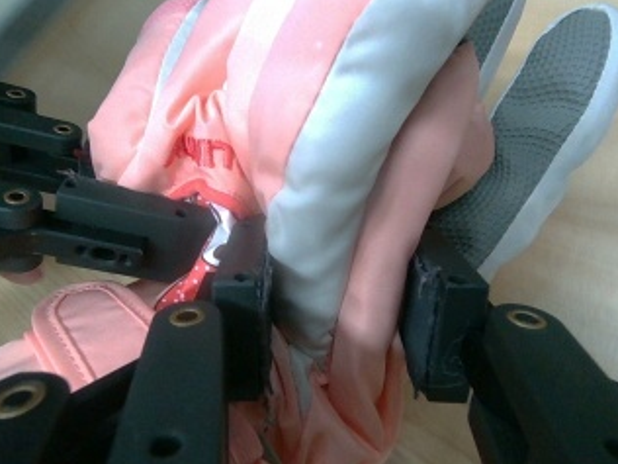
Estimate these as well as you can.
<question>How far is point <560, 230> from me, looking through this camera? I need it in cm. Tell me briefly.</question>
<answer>By my estimate, point <560, 230> is 15.4 cm from the camera.</answer>
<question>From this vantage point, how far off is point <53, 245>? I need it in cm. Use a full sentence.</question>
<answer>From where the picture was taken, point <53, 245> is about 8.4 cm away.</answer>
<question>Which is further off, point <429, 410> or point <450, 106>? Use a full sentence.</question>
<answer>Out of point <429, 410> and point <450, 106>, the one further from the camera is point <429, 410>.</answer>
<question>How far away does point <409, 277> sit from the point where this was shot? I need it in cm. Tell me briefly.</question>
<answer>The camera sees point <409, 277> at a depth of 8.3 cm.</answer>
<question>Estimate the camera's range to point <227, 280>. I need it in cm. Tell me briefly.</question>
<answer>Point <227, 280> is at a depth of 7.1 cm.</answer>
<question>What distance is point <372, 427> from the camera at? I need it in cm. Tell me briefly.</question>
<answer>Point <372, 427> lies at roughly 8.8 cm from the camera.</answer>
